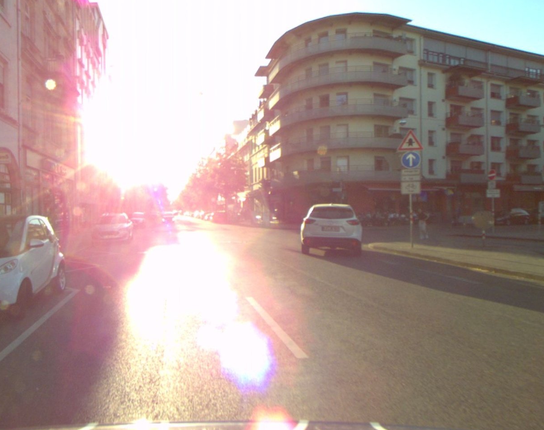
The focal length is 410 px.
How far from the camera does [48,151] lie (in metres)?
19.5

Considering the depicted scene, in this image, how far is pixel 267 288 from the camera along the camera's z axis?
862 centimetres

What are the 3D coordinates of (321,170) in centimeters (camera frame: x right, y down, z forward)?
(367, -383, 3824)

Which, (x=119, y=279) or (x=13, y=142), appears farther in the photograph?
(x=13, y=142)

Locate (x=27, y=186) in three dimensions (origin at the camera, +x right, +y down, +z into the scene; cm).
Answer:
(-1097, -128, 1632)

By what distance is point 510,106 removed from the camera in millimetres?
52452

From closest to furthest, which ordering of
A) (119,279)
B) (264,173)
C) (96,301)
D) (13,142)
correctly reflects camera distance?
(96,301)
(119,279)
(13,142)
(264,173)

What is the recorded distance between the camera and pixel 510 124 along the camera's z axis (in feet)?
172

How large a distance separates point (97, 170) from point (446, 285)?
30.2 m

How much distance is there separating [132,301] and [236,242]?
11.9m

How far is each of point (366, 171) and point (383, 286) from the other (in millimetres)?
29452

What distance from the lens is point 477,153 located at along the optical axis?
4710 centimetres

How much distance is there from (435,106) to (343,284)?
133 ft

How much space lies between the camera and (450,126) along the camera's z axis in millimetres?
46451

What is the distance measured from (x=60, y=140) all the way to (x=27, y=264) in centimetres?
1912

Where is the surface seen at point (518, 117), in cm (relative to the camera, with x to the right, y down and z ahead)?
(2601, -1091, 5469)

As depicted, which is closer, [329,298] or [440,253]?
[329,298]

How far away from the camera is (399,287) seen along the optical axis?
372 inches

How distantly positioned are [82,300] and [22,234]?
191 cm

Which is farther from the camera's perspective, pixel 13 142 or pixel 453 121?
pixel 453 121

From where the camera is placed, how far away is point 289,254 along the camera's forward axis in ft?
48.8

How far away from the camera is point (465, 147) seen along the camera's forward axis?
1797 inches

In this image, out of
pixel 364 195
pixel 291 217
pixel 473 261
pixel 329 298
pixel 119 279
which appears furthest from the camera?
pixel 291 217
